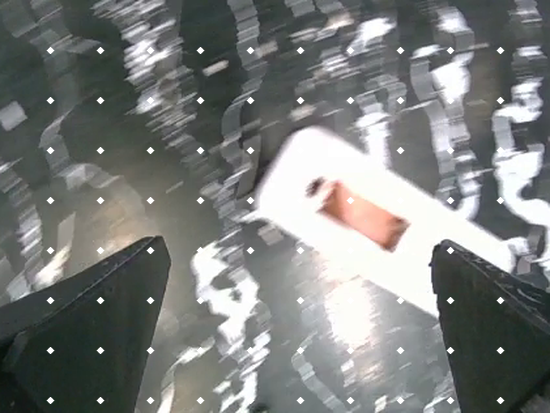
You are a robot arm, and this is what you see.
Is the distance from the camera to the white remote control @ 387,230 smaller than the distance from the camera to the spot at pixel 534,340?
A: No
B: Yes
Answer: A
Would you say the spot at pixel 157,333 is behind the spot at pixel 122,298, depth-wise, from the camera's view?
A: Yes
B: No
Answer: A
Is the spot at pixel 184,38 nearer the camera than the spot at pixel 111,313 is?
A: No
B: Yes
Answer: A
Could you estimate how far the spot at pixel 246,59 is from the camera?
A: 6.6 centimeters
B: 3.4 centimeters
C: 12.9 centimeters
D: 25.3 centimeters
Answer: D
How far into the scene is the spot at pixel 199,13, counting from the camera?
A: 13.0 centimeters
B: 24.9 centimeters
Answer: B
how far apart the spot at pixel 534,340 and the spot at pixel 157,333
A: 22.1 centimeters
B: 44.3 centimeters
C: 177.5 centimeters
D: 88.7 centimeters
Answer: A
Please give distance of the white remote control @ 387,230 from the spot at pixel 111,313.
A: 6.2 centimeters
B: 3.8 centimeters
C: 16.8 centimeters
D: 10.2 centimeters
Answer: C
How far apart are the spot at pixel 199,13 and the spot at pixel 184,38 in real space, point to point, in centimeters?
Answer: 1.4 centimeters
